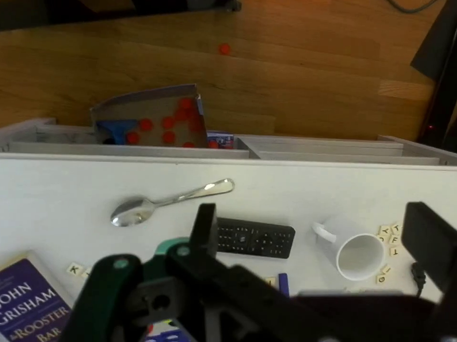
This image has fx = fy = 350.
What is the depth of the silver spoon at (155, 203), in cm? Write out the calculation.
Real size ≈ 18.8 cm
Opposite edges: (111, 219), (229, 178)
Size in pixels = √((229 - 111)² + (219 - 178)²) = 125 px
Distance from the camera = focal length · real size / size in pixels = 350 · 18.8 / 125 = 52.6 cm
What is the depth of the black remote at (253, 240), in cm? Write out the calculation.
Real size ≈ 5.9 cm
Opposite edges: (252, 255), (256, 221)
Size in pixels = √((256 - 252)² + (255 - 221)²) = 34 px
Distance from the camera = focal length · real size / size in pixels = 350 · 5.9 / 34 = 60.7 cm
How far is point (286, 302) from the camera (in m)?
0.085
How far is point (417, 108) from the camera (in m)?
1.303
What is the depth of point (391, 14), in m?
1.172
